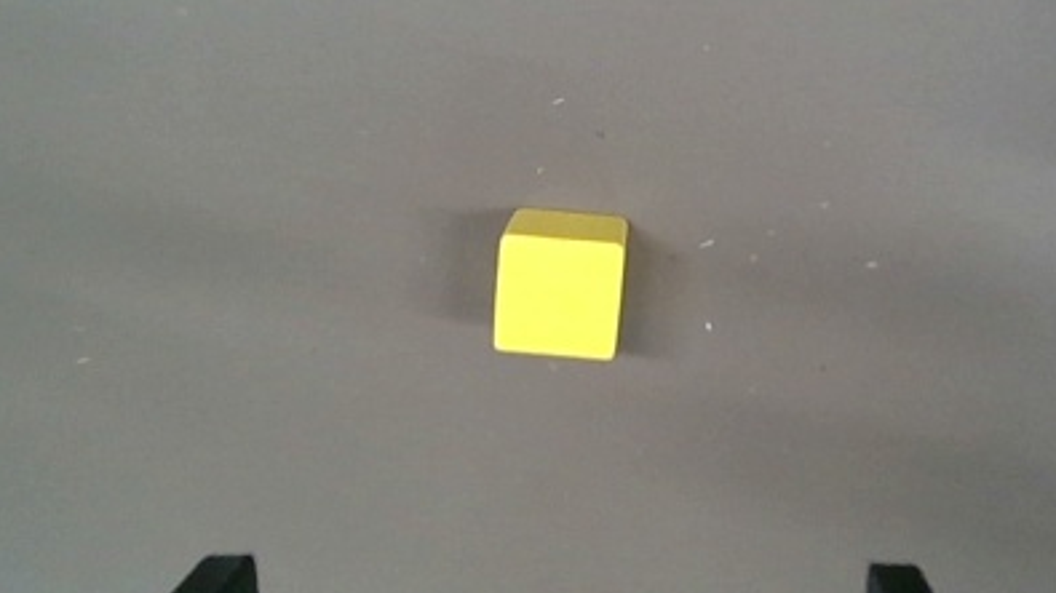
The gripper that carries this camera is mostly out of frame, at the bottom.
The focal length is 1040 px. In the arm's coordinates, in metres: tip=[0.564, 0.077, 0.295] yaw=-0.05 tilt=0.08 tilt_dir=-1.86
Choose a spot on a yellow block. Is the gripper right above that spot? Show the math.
Yellow block: pixel (560, 260)
Spot straight below the gripper: (619, 232)
Error right in the picture ≈ -0.024 m
Error up in the picture ≈ -0.007 m
Picture right, in the arm's axes = (cos(yaw), sin(yaw)) = (cos(-0.05), sin(-0.05)) = (0.999, -0.050)
Picture up, in the arm's axes = (-sin(yaw), cos(yaw)) = (0.050, 0.999)
Move = error right × picture right + error up × picture up = -0.024 × (0.999, -0.050) + (-0.007) × (0.050, 0.999) = (-0.024, -0.006) m
New position = tip + move = (0.564, 0.077) + (-0.024, -0.006) = (0.540, 0.071) m
Length of the move = √((-0.024)² + (-0.006)²) = 0.025 m
Lined up (within 0.02 m)? 0.025 ≥ 0.02, so no
